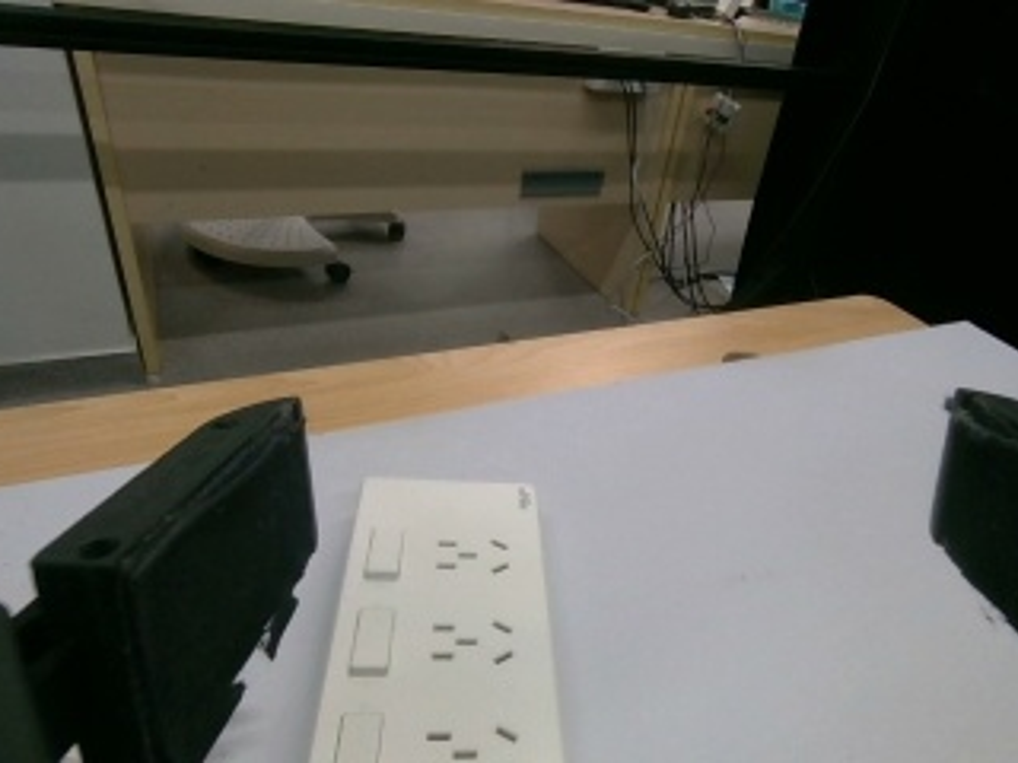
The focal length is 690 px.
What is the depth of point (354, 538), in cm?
30.0
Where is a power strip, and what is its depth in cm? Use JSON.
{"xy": [443, 634], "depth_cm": 26.6}
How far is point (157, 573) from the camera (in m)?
0.060
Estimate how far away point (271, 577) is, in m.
0.080
